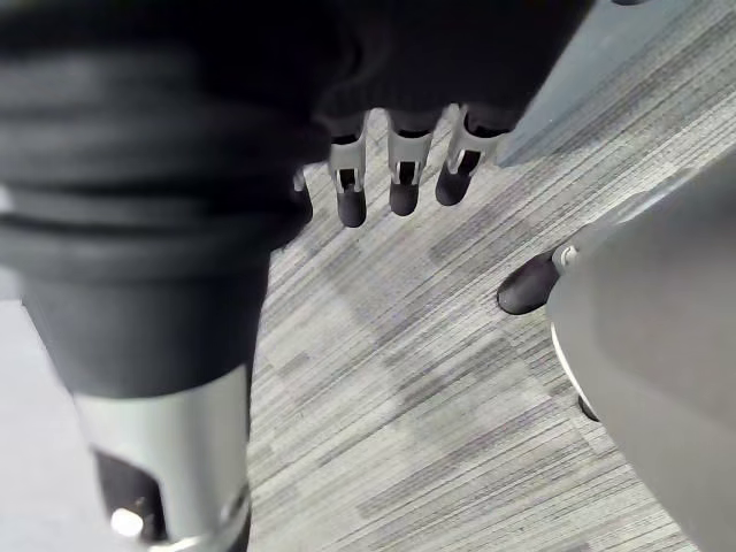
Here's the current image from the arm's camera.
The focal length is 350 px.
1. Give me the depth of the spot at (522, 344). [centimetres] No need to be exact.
56 cm
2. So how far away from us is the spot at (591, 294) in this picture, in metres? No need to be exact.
0.17 m
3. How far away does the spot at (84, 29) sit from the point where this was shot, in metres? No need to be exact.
0.03 m
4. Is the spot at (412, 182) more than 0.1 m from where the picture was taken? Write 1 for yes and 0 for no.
1
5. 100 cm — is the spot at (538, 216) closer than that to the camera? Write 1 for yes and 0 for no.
1
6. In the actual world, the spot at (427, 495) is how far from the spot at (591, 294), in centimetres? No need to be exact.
63 cm
